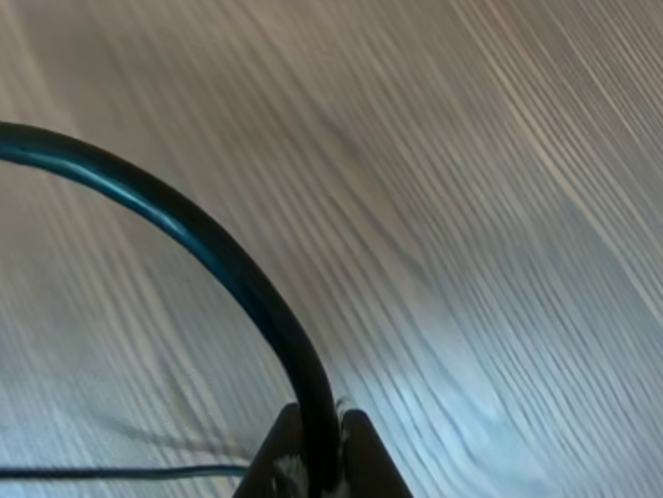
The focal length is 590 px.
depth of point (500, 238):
0.29 m
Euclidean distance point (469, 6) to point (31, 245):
0.26 m
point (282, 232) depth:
0.29 m
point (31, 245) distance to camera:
0.29 m
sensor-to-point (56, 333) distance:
0.29 m
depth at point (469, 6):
0.30 m
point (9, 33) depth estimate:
0.30 m
